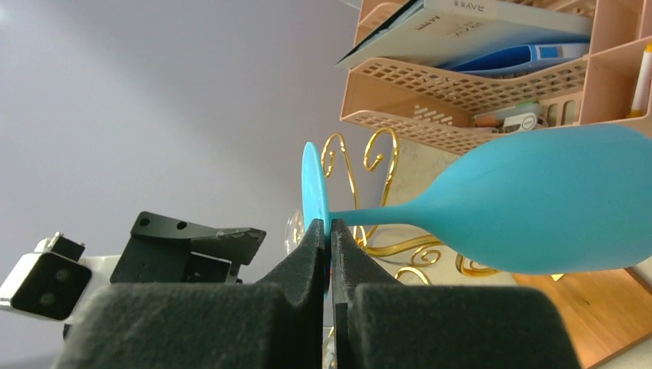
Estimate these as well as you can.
Comparing the spot at [574, 174] with the spot at [54, 51], the nearer to the camera is the spot at [574, 174].
In the real scene, the spot at [574, 174] and the spot at [322, 196] are separated by four inches, point to point.
The camera sees the spot at [547, 153] at a depth of six inches.
Looking through the camera, the spot at [244, 68] is about thirty-one inches away.
In this image, the depth of the spot at [322, 196] is roughly five inches.
The camera is separated from the spot at [181, 136] by thirty inches.
The range from the camera to the spot at [307, 98] is thirty-three inches.
The spot at [547, 153] and the spot at [307, 98] sit about thirty inches from each other.
